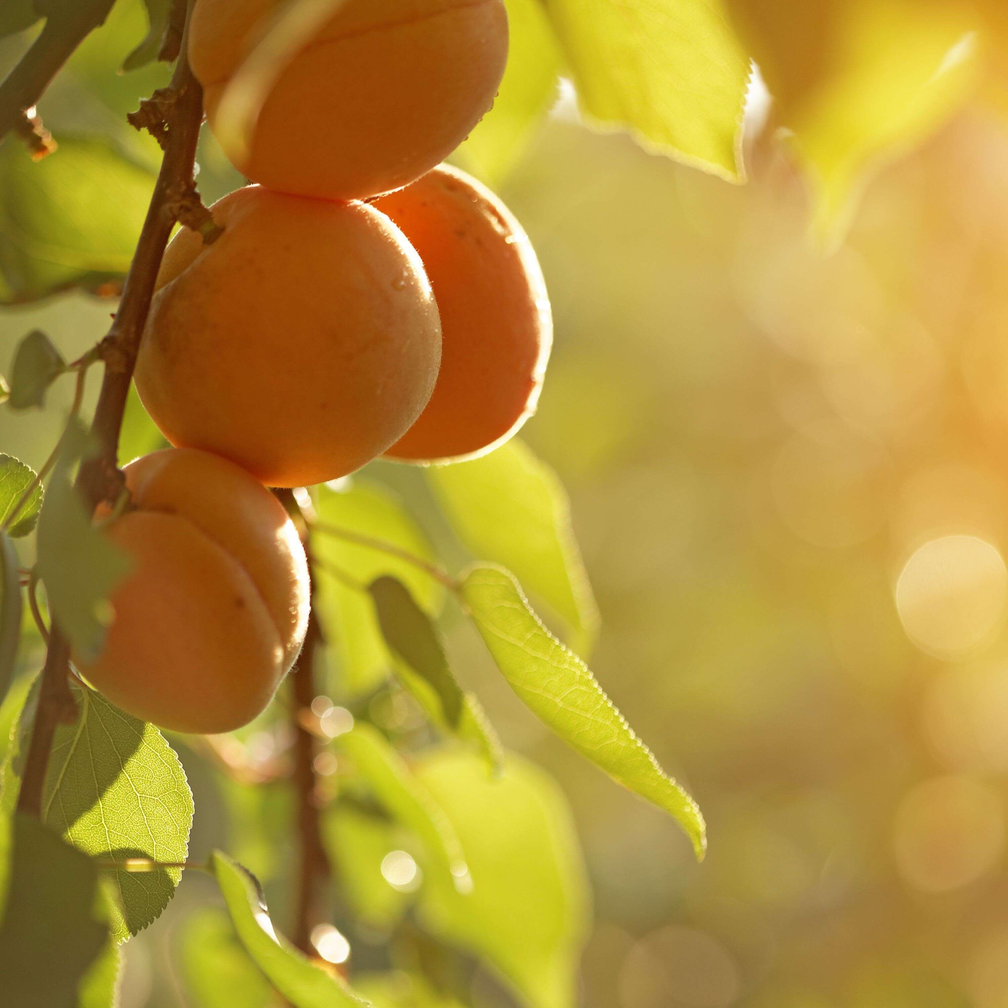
the apricot at column 289, row 337 observed depth - 24 centimeters
grip width for the apricot at column 289, row 337 - 4 centimeters
the green leaf at column 569, row 695 distance to camera - 28 centimeters
